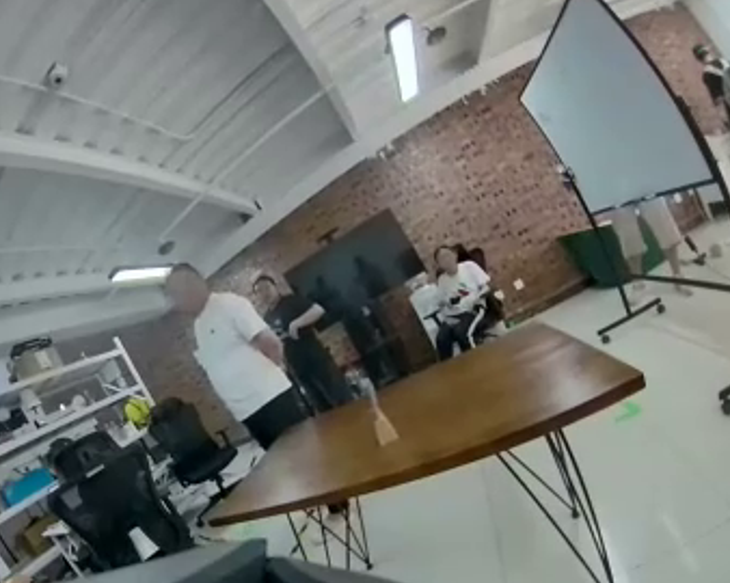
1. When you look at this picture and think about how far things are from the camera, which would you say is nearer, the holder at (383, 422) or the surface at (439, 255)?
the holder at (383, 422)
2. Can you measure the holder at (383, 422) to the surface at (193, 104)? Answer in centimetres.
about 259.9 centimetres
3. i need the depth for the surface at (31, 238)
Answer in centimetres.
about 187.5 centimetres
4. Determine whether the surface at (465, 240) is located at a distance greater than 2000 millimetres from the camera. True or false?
true
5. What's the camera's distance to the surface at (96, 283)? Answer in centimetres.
about 291.2 centimetres
